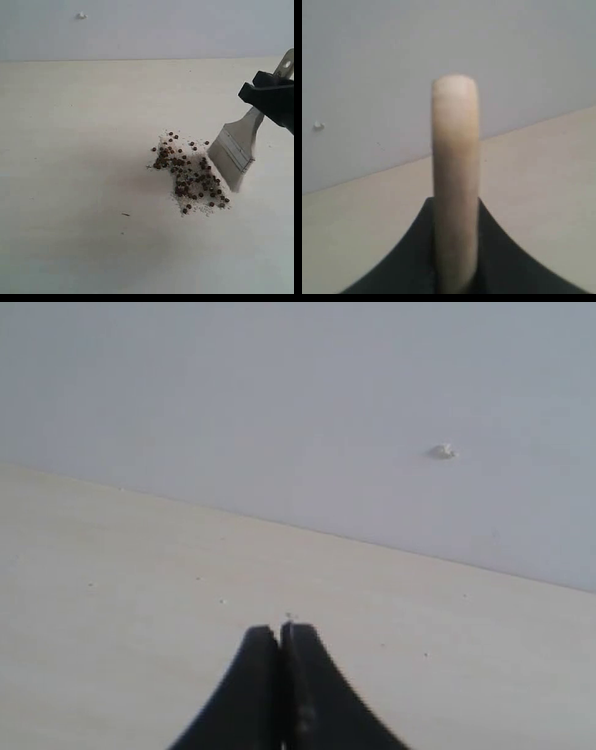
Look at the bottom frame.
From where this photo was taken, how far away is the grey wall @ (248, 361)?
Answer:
601mm
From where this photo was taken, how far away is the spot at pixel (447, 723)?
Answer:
460mm
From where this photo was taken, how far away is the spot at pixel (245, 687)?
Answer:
91mm
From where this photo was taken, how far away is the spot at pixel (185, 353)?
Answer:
602mm
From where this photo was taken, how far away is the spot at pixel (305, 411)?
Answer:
625mm
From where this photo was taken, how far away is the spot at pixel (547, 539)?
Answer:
684mm
